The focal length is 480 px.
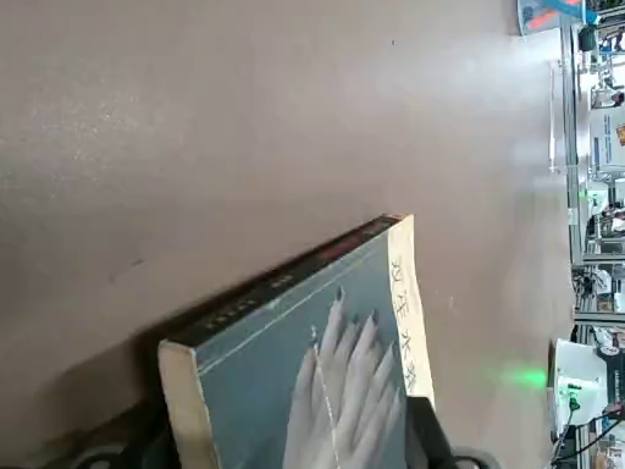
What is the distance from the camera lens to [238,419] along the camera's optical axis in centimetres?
13.5

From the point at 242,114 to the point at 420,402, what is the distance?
0.415ft

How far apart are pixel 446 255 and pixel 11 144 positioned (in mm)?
355

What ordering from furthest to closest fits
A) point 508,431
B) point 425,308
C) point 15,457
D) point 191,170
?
point 508,431, point 425,308, point 191,170, point 15,457

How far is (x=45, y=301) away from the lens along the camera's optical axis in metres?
0.122

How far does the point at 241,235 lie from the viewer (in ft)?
0.617

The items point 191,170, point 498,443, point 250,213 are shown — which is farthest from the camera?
point 498,443

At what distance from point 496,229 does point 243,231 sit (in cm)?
48.0

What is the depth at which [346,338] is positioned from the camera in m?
0.207

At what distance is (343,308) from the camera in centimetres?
20.7

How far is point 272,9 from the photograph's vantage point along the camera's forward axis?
0.696 ft

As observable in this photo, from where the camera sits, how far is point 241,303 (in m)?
0.155

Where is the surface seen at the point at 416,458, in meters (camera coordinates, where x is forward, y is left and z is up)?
(0.120, -0.027, -0.059)

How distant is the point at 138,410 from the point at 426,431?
0.087 meters

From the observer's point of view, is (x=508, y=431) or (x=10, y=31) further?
(x=508, y=431)

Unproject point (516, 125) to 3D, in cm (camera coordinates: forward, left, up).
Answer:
(75.3, -32.6, 17.4)

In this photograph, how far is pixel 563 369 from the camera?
3.384 ft

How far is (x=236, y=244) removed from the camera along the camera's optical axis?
7.28 inches

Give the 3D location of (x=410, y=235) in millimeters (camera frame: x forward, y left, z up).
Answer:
(300, -62, -1)

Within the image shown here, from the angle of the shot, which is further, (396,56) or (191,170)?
(396,56)

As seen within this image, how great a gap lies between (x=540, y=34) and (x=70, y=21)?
1182mm

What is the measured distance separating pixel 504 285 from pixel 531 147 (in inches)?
15.35

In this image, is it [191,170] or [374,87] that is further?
[374,87]
